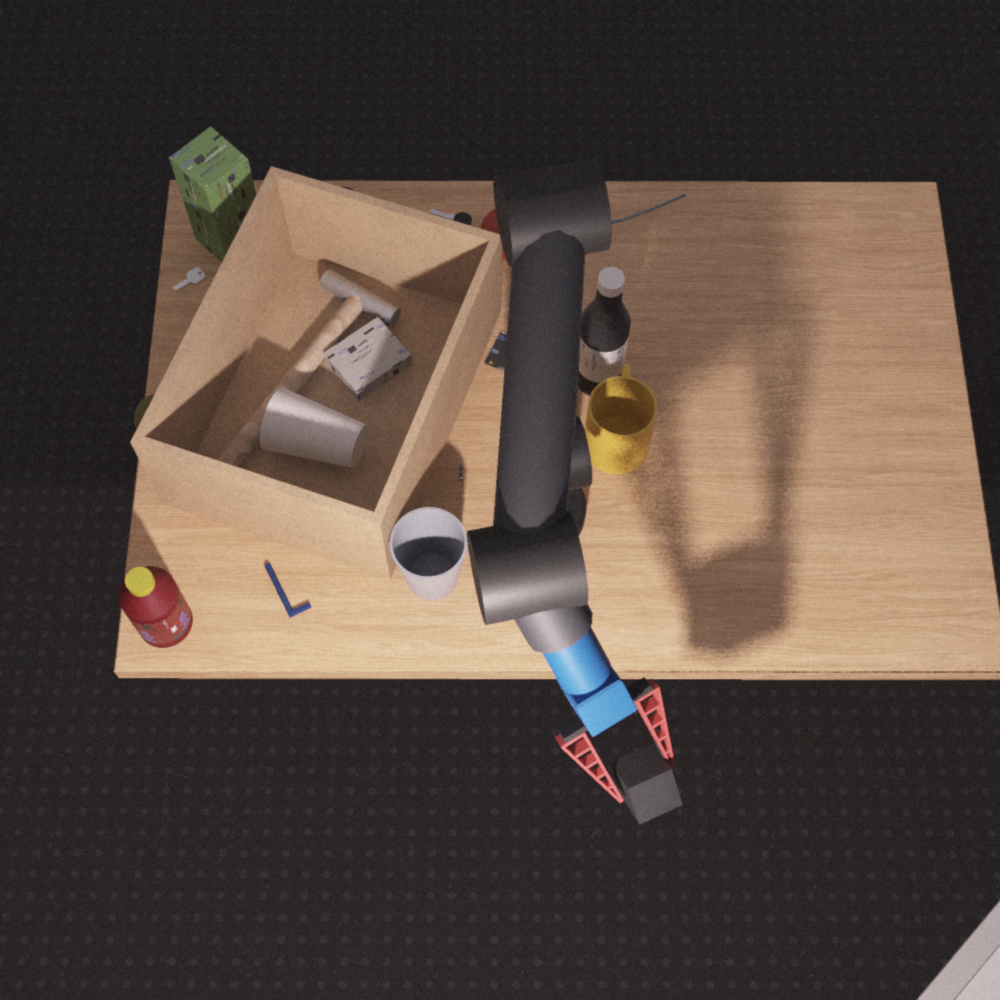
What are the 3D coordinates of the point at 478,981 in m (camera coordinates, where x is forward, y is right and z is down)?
(2.251, -0.033, 0.749)

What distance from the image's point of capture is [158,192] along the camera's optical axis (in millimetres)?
2854

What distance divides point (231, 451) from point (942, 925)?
4.471 feet

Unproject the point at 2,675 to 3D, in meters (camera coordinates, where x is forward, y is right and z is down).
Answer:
(2.450, -0.842, 0.297)

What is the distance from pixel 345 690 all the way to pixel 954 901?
3.420 ft

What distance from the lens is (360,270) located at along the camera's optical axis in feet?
6.236

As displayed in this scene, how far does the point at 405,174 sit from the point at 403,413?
3.872 ft

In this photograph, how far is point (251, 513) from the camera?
5.558ft

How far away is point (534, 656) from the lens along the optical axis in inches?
66.84

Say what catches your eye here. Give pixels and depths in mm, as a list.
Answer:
- cup (311, 430): 1736 mm
- bottle (155, 606): 1606 mm

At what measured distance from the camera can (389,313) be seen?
185.5 centimetres

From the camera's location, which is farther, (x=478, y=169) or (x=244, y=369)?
(x=478, y=169)

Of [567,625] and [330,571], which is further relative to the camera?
[330,571]

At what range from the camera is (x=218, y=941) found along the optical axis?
7.462 feet

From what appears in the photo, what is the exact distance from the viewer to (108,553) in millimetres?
2541

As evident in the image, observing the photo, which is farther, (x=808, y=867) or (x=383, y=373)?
(x=808, y=867)

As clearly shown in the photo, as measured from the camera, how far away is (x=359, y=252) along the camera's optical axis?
73.27 inches

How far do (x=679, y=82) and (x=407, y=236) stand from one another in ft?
4.535
